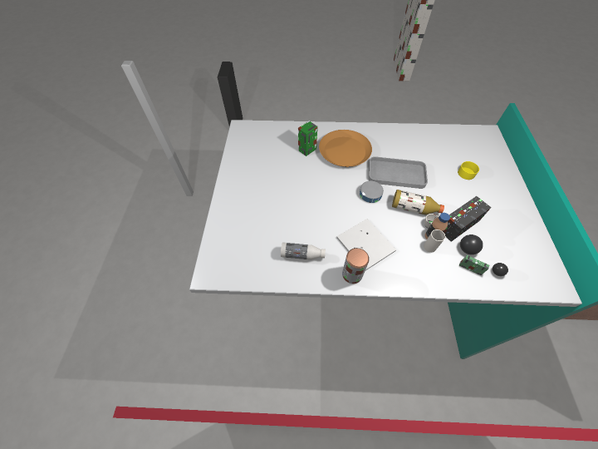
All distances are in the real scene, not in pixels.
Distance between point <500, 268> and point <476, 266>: 0.07 metres
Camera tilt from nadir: 33°
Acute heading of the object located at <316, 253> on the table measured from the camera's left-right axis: 6°
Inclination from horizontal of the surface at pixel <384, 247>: 0°
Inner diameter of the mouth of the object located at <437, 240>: 0.04 metres
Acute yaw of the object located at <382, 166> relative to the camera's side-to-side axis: 9°
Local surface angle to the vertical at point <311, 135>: 1°
